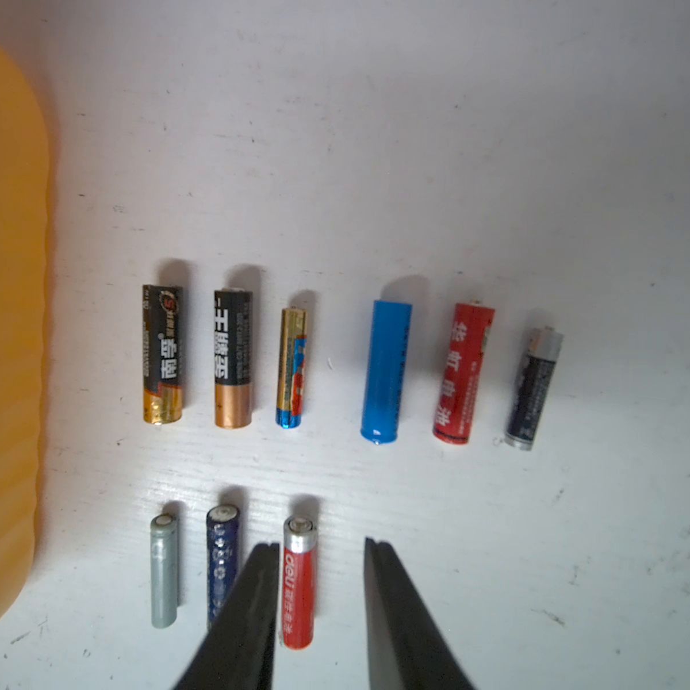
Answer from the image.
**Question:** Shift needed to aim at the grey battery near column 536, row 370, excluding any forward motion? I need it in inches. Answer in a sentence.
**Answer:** I'd say 3.1 inches to the right and 0.7 inches up.

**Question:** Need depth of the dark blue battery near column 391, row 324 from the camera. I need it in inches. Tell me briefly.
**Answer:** About 5.3 inches from the camera.

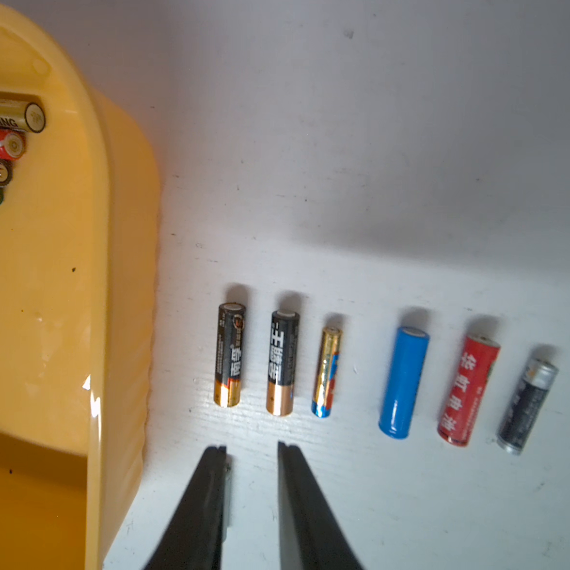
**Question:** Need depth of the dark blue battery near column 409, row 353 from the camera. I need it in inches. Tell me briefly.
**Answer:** About 5.8 inches from the camera.

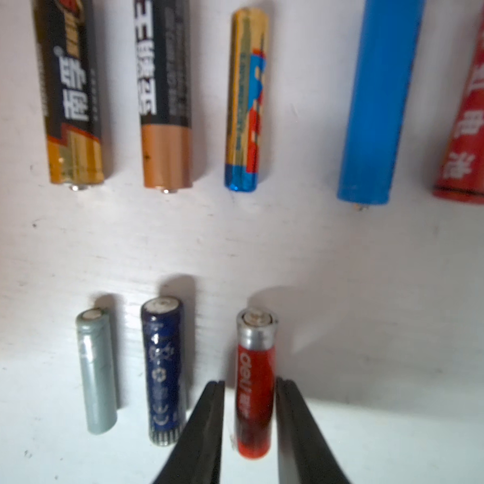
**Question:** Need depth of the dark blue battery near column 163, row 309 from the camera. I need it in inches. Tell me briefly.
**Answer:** About 3.4 inches from the camera.

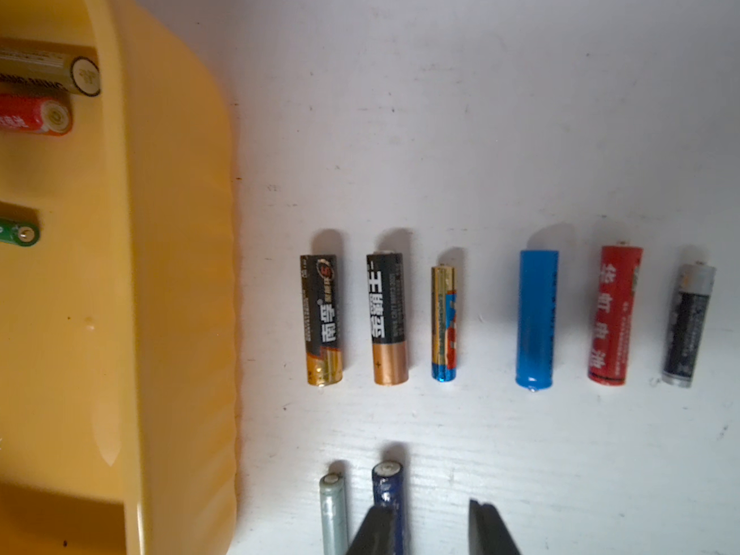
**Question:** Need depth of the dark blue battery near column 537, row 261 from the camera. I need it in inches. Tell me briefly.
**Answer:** About 5.3 inches from the camera.

